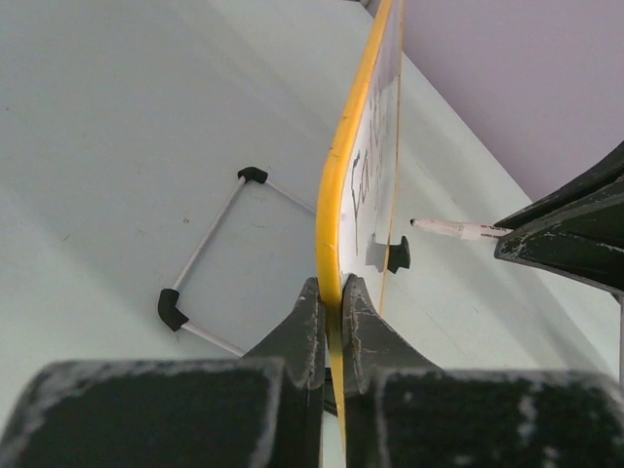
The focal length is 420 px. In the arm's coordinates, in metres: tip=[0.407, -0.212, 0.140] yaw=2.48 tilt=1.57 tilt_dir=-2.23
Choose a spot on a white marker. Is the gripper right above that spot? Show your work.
White marker: pixel (467, 231)
Going straight down, the gripper lands at: (202, 400)
Offset right in the image: about 0.094 m
Offset up in the image: about 0.076 m
Image right, in the arm's axes = (cos(yaw), sin(yaw)) = (cos(2.48), sin(2.48)) = (-0.789, 0.614)
Image up, in the arm's axes = (-sin(yaw), cos(yaw)) = (-0.614, -0.789)
Move = offset right * image right + offset up * image up = 0.094 * (-0.789, 0.614) + 0.076 * (-0.614, -0.789) = (-0.121, -0.002) m
New position = tip + move = (0.407, -0.212) + (-0.121, -0.002) = (0.286, -0.214) m
Length of the move = sqrt((-0.121)^2 + (-0.002)^2) = 0.121 m
Lined up (within 0.02 m)? 0.121 >= 0.02, so no
